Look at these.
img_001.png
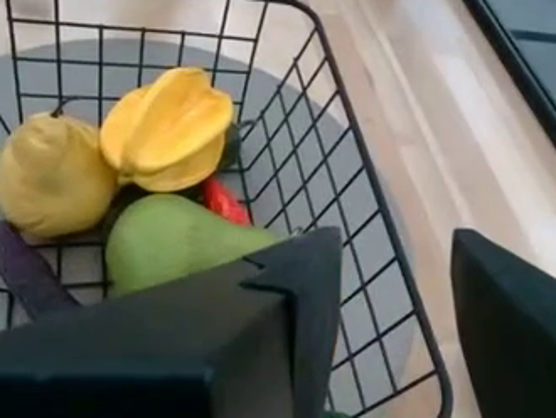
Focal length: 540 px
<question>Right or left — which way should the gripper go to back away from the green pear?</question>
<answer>right</answer>
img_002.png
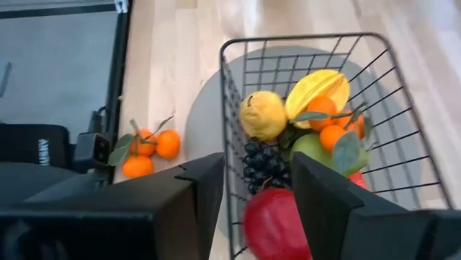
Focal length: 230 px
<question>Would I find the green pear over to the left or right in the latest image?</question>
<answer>right</answer>
